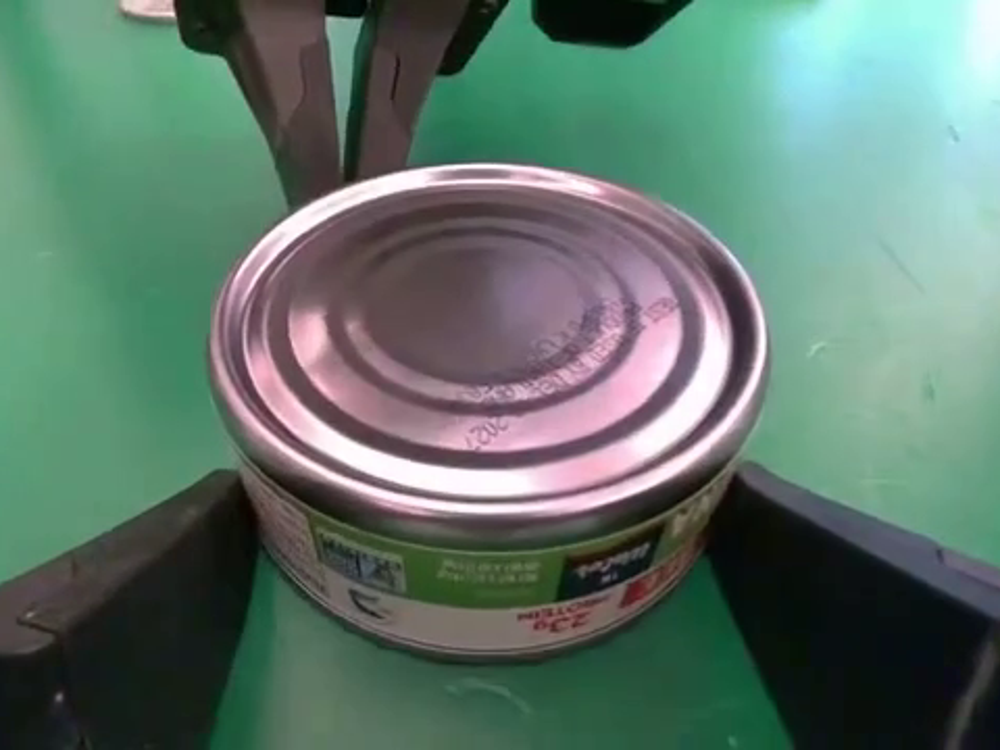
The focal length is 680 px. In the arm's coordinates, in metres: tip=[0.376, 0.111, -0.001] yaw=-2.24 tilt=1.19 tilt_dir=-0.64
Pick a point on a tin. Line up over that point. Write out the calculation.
Tin: at (488, 407)
Spot straight below the gripper: (486, 491)
Gap right in the picture ≈ -0.001 m
Gap up in the picture ≈ -0.011 m (as if seen from straight overhead; perspective puts the point's pixel above the landing spot)
Picture right, in the arm's axes = (cos(yaw), sin(yaw)) = (cos(-2.24), sin(-2.24)) = (-0.620, -0.784)
Picture up, in the arm's axes = (-sin(yaw), cos(yaw)) = (0.784, -0.620)
Move = gap right × picture right + gap up × picture up = -0.001 × (-0.620, -0.784) + (-0.011) × (0.784, -0.620) = (-0.008, 0.008) m
Target = tip + move = (0.376, 0.111) + (-0.008, 0.008) = (0.368, 0.119) m
Length of the move = √((-0.008)² + 0.008²) = 0.011 m
Lined up to begin with (within 0.02 m)? 0.011 < 0.02, so yes
